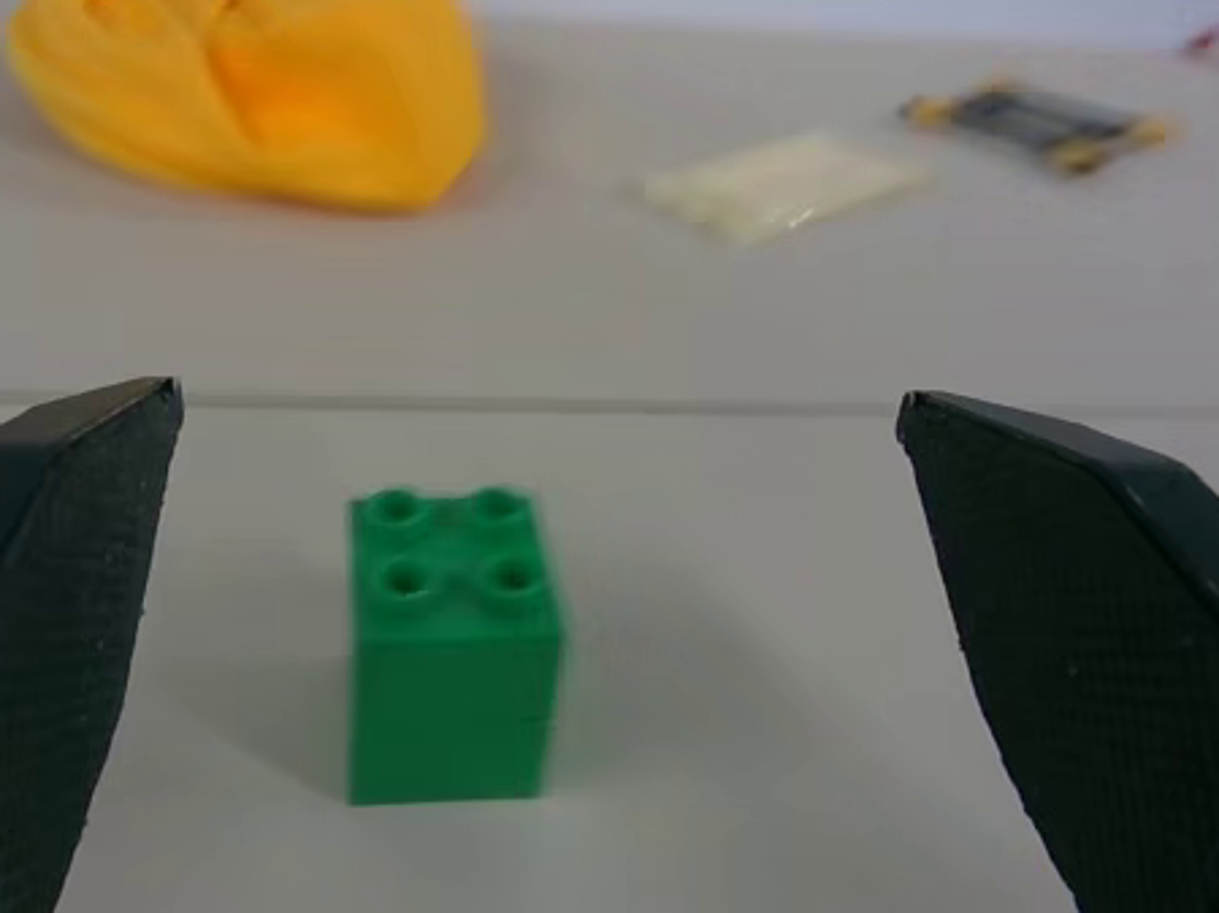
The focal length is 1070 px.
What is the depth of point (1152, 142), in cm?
50.0
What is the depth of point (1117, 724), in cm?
7.0
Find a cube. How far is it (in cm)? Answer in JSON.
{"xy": [459, 638], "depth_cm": 14.9}
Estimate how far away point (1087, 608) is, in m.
0.074
